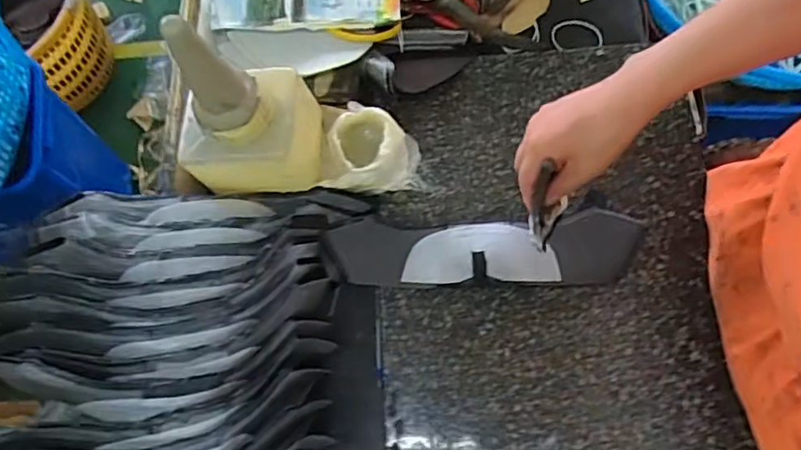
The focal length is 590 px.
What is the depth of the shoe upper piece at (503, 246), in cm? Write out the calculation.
Edge pixels: (327, 248), (637, 248)
Real span ≈ 31.5 cm
Apparent span = 637 - 327 = 310 px
Distance from the camera = focal length * real span / apparent span = 590 * 31.5 / 310 = 60.0 cm
